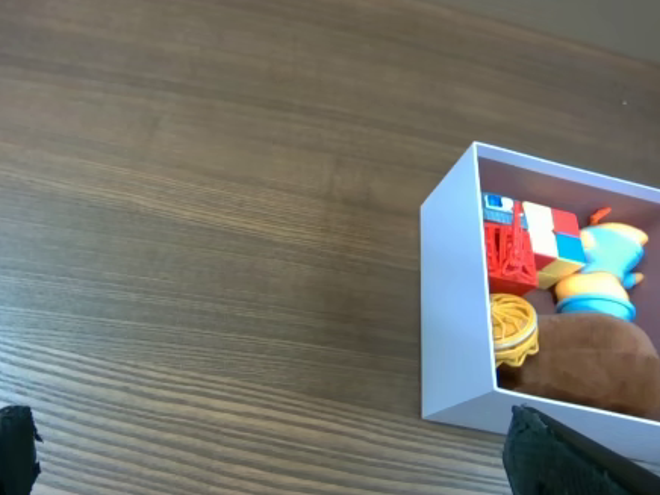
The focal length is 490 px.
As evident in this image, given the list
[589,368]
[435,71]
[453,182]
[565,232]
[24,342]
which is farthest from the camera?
[435,71]

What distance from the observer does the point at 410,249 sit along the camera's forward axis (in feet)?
1.418

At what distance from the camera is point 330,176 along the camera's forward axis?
1.466 ft

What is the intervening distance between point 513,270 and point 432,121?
0.207m

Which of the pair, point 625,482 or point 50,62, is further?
point 50,62

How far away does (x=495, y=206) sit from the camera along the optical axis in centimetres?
38.5

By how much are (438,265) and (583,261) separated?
119 mm

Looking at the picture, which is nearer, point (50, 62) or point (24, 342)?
point (24, 342)

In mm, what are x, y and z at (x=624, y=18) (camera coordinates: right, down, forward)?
(357, -280, 648)

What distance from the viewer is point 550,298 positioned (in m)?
0.447

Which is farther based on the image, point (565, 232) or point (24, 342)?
point (565, 232)

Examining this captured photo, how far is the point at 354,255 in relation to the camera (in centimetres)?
41.3

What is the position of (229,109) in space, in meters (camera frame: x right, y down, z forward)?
(-0.095, -0.128, 0.452)

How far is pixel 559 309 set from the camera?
1.397 ft

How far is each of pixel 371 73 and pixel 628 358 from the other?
1.156ft

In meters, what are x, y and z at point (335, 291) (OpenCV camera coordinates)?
(0.003, 0.035, 0.391)

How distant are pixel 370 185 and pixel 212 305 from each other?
18.5 cm

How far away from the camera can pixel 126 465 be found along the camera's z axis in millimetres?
289

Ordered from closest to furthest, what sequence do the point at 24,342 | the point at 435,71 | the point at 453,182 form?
the point at 24,342 < the point at 453,182 < the point at 435,71

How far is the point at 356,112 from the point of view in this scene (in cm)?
49.5

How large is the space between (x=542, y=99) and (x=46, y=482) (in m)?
0.600

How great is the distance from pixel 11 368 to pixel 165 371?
0.099 metres

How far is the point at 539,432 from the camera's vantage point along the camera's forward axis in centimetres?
8.8
